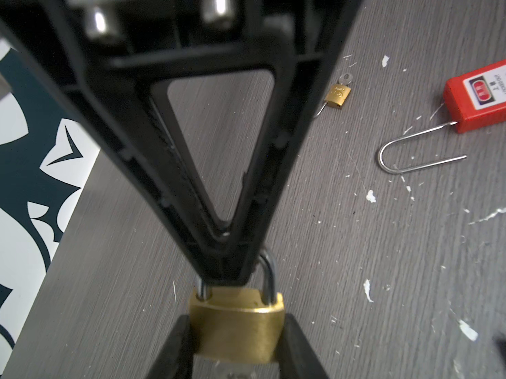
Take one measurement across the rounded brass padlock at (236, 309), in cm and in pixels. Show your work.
Real size: about 3.6 cm
Edges: (189, 315), (284, 304)
Size in the image = sqrt((284 - 189)^2 + (315 - 304)^2) = 96 px
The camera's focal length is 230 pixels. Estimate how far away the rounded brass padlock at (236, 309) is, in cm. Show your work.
Depth = focal length * real size / size in the image = 230 * 3.6 / 96 = 8.6 cm
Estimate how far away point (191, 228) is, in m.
0.066
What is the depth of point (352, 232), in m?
0.211
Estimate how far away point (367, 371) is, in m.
0.178
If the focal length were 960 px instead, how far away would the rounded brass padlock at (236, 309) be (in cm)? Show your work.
Depth = focal length * real size / size in the image = 960 * 3.6 / 96 = 36.0 cm
